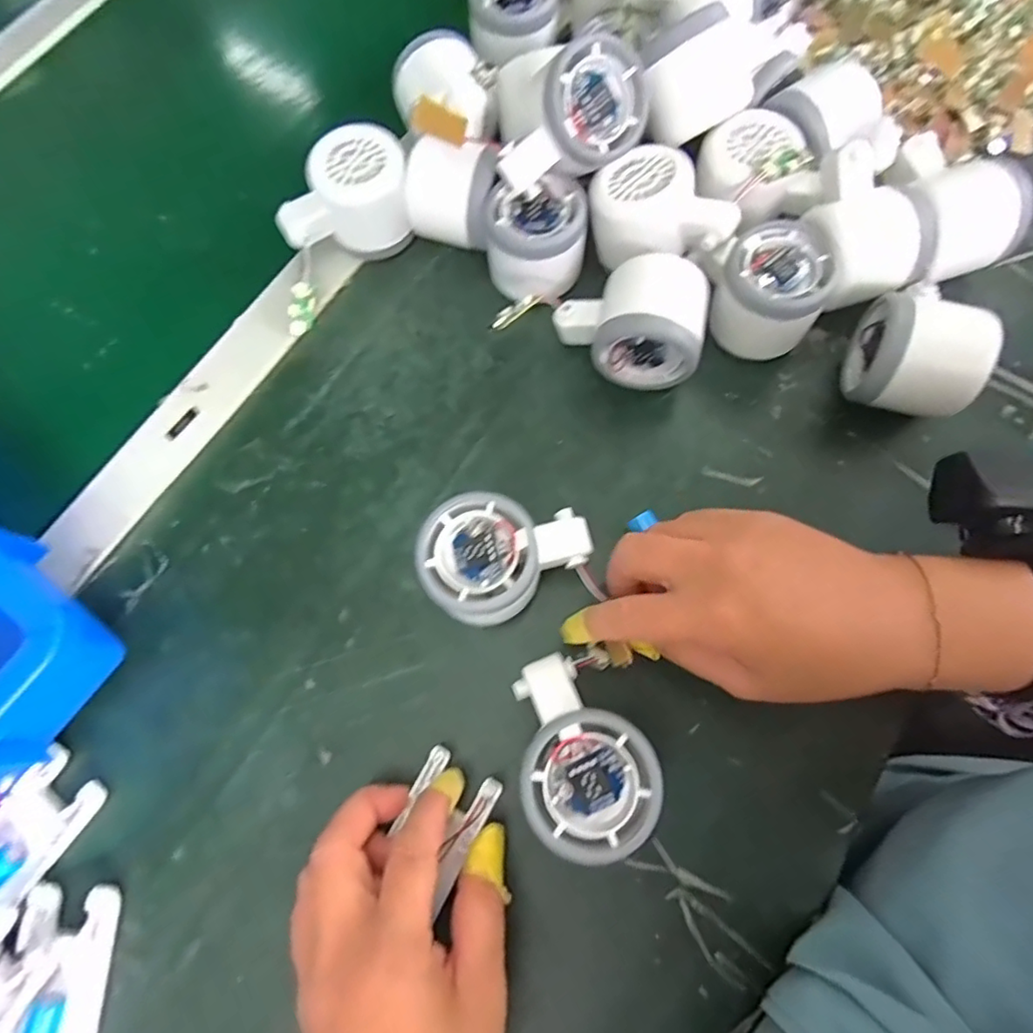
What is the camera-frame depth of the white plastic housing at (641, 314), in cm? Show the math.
Edge pixels: (552, 320), (707, 320)
Real size across the view ≈ 9.0 cm
Size in the image = 707 − 552 = 155 px
Focal length ≈ 590 px
Depth = focal length × real size ÷ size in the image = 590 × 9.0 ÷ 155 = 34.3 cm
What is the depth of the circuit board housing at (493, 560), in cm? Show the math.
Edge pixels: (414, 550), (593, 550)
Real size across the view ≈ 9.4 cm
Size in the image = 593 − 414 = 179 px
Depth = focal length × real size ÷ size in the image = 590 × 9.4 ÷ 179 = 31.0 cm
